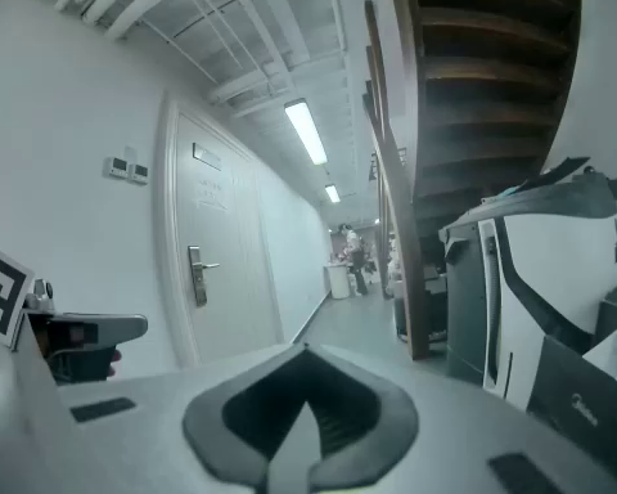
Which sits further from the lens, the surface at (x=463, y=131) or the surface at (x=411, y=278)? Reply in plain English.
I'd go with the surface at (x=411, y=278).

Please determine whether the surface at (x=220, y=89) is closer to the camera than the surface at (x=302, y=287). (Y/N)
Y

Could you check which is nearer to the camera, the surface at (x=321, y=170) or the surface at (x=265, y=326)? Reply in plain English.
It's the surface at (x=265, y=326).

